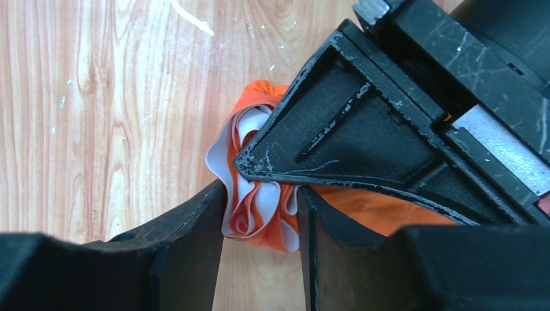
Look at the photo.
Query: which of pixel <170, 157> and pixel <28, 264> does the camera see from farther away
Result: pixel <170, 157>
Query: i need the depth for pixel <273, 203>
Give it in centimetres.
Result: 13.4
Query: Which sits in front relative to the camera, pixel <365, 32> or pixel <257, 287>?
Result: pixel <365, 32>
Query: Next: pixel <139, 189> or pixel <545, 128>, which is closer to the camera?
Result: pixel <545, 128>
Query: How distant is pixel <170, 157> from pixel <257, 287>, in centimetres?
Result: 9.7
